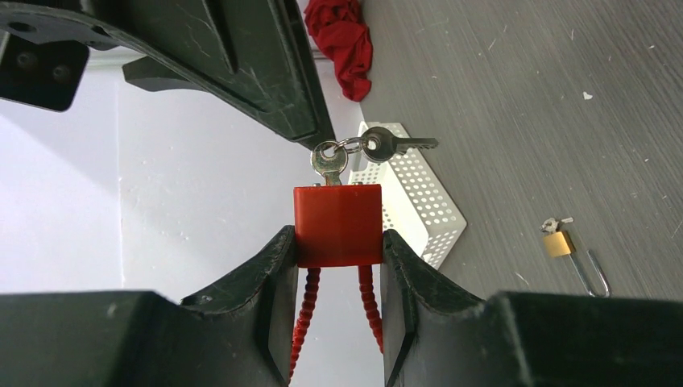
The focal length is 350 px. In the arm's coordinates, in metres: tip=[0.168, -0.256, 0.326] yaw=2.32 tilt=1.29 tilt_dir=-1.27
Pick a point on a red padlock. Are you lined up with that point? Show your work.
Red padlock: at (337, 225)
Spot straight below the gripper: right of the image
Error right in the image ≈ 0.016 m (measured in the arm's xy plane; from this camera angle, the point appears left of the landing spot)
Error up in the image ≈ 0.015 m
Image right, in the arm's axes = (cos(yaw), sin(yaw)) = (cos(2.32), sin(2.32)) = (-0.681, 0.732)
Image up, in the arm's axes = (-sin(yaw), cos(yaw)) = (-0.732, -0.681)
Move = error right × image right + error up × image up = 0.016 × (-0.681, 0.732) + 0.015 × (-0.732, -0.681) = (-0.022, 0.001) m
New position = tip + move = (0.168, -0.256) + (-0.022, 0.001) = (0.146, -0.255) m
Distance to move = √((-0.022)² + 0.001²) = 0.022 m
Lined up (within 0.02 m)? 0.022 ≥ 0.02, so no
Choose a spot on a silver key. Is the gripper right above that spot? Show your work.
Silver key: at (329, 161)
Spot straight below the gripper: right of the image
Error right in the image ≈ 0.001 m
Error up in the image ≈ 0.035 m
Image right, in the arm's axes = (cos(yaw), sin(yaw)) = (cos(2.32), sin(2.32)) = (-0.681, 0.732)
Image up, in the arm's axes = (-sin(yaw), cos(yaw)) = (-0.732, -0.681)
Move = error right × image right + error up × image up = 0.001 × (-0.681, 0.732) + 0.035 × (-0.732, -0.681) = (-0.026, -0.023) m
New position = tip + move = (0.168, -0.256) + (-0.026, -0.023) = (0.142, -0.279) m
Distance to move = √((-0.026)² + (-0.023)²) = 0.035 m
Lined up (within 0.02 m)? 0.035 ≥ 0.02, so no
